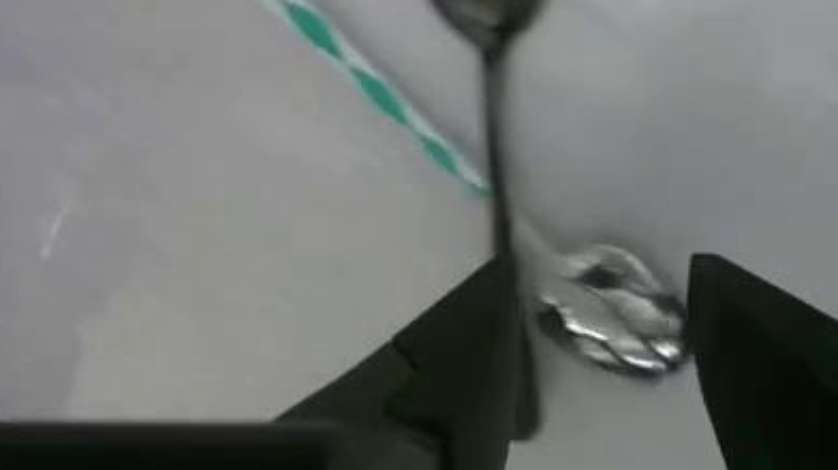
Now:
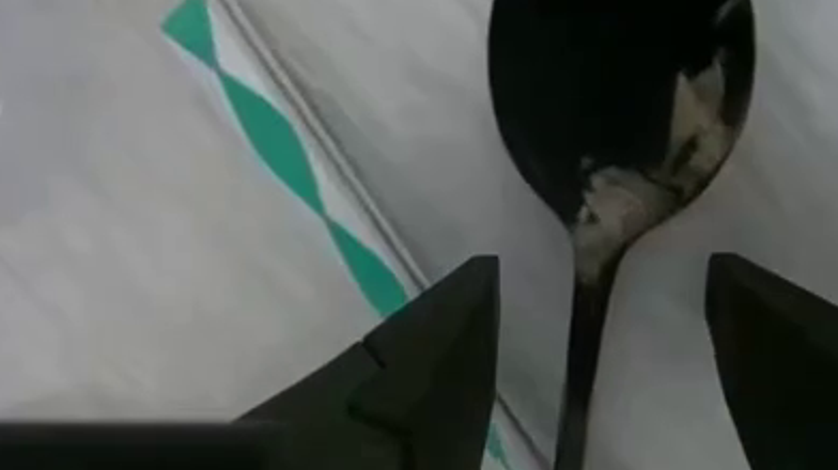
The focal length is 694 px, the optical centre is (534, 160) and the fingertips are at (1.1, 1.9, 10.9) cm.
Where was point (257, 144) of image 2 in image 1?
[311, 37]
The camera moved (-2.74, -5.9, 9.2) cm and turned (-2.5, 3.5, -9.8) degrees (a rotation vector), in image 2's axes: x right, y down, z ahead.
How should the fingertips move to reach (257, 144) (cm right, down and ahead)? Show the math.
Same point in image 1: (311, 37)
Lens distortion: small
Corrected for the turn = (311, 37) rotated by (2.5, -3.5, 9.8) degrees = (289, -38)
Shift in y = -38 − 144 = -182 px
Pixels from centre = -38 − 160 = -198 px
Depth = (focal length × move down − pixels from centre × move ahead) / shift = (694 × (-5.9) − (-198) × 9.2) / (-182) = (-4094.6 − (-1821.6)) / (-182) = -2273 / (-182) = 12.5 cm
Right of the camera = (x − centre x) × depth / focal length = (257 − 534) × 12.5 / 694 = -5.0 cm
Down from the camera = (y − centre y) × depth / focal length = (144 − 160) × 12.5 / 694 = -0.3 cm
Offset = (right, down, depth) − fingertips = (-5.0, -0.3, 12.5) − (1.1, 1.9, 10.9) = (-6.1, -2.2, 1.6) cm
Between the fingers? no
